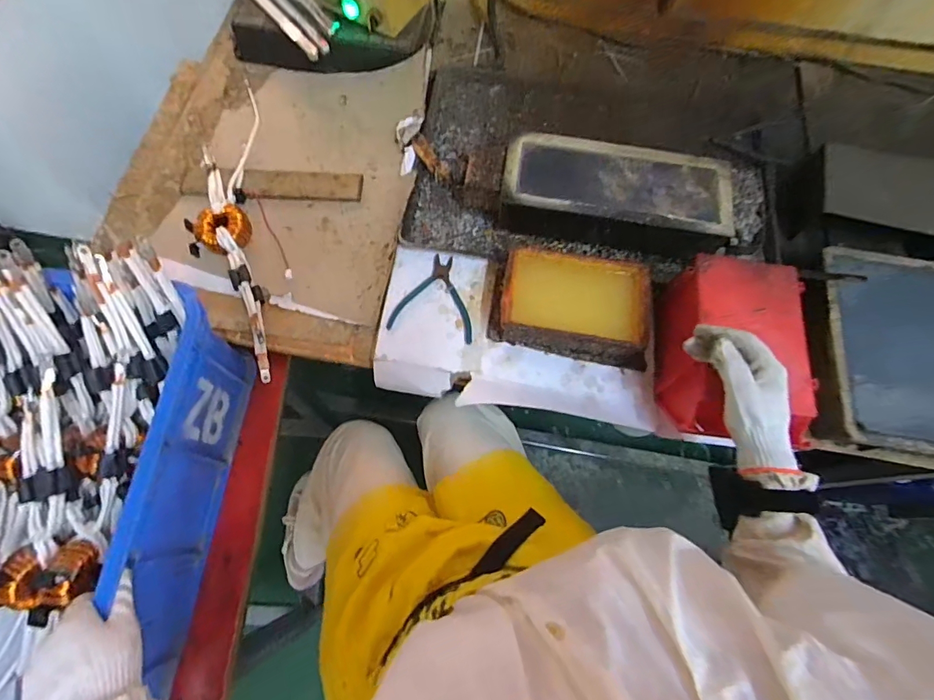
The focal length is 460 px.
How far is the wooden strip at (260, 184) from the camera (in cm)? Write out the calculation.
Edge pixels: (182, 182), (363, 187)
Physical size across the line of sight ≈ 30.9 cm
Size in pixels = √((363 − 182)² + (187 − 182)²) = 181 px
Distance = focal length × physical size ÷ size in pixels = 460 × 30.9 ÷ 181 = 78.5 cm
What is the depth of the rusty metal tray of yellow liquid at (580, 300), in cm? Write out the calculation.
Edge pixels: (493, 293), (651, 320)
Physical size across the line of sight ≈ 23.3 cm
Size in pixels = √((651 − 493)² + (320 − 293)²) = 160 px
Distance = focal length × physical size ÷ size in pixels = 460 × 23.3 ÷ 160 = 67.0 cm
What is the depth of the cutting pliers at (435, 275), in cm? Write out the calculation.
Edge pixels: (451, 256), (387, 330)
Physical size across the line of sight ≈ 14.8 cm
Size in pixels = √((451 − 387)² + (330 − 256)²) = 98 px
Distance = focal length × physical size ÷ size in pixels = 460 × 14.8 ÷ 98 = 69.5 cm
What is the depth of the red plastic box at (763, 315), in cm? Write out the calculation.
Edge pixels: (724, 255), (724, 438)
Physical size across the line of sight ≈ 24.2 cm
Size in pixels = 438 − 255 = 183 px
Distance = focal length × physical size ÷ size in pixels = 460 × 24.2 ÷ 183 = 60.8 cm
